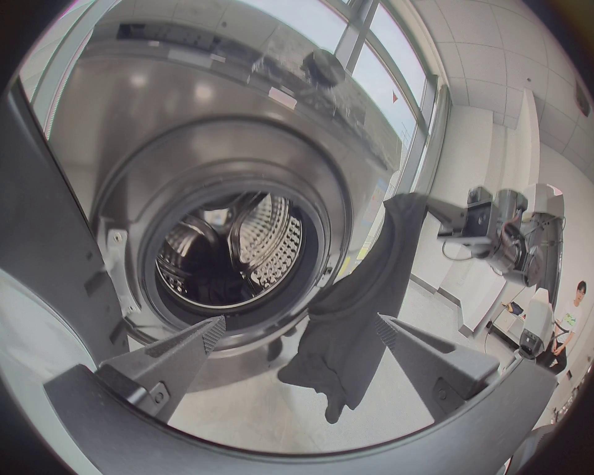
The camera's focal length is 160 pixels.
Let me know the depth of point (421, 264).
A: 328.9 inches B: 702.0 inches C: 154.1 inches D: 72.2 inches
D

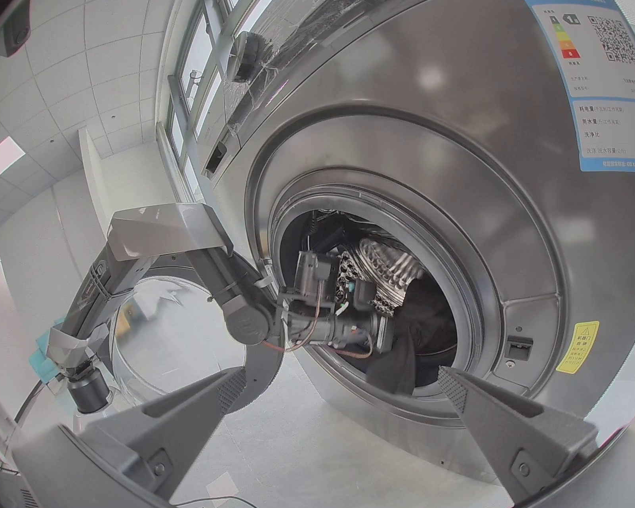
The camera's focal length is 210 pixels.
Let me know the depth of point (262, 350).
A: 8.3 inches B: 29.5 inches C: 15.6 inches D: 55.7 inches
C

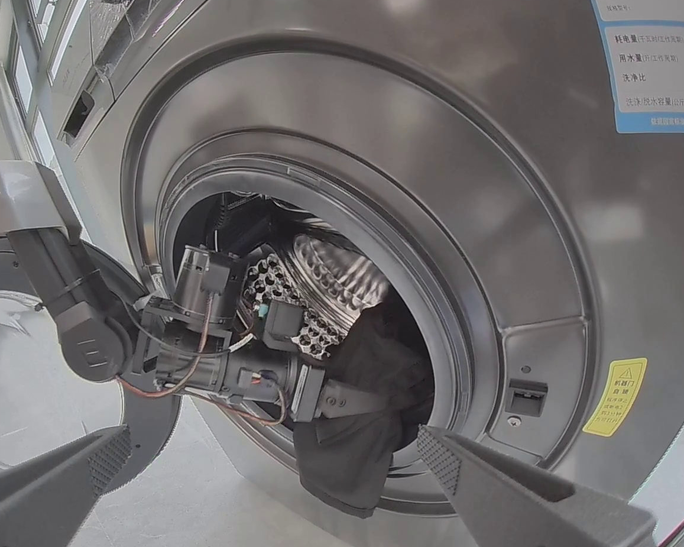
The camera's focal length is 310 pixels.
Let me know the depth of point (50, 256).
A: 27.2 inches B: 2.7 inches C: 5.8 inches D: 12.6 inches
C

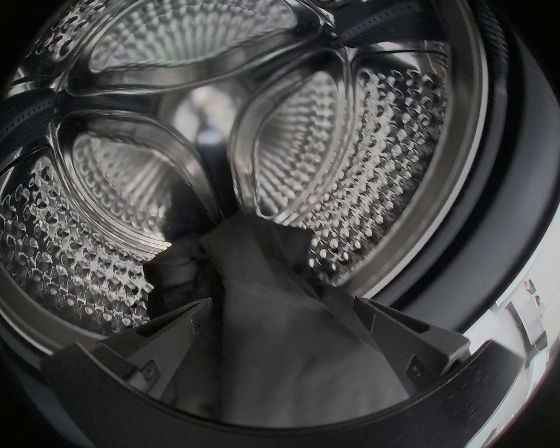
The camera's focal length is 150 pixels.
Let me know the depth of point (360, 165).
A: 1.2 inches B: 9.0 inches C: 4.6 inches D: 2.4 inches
B

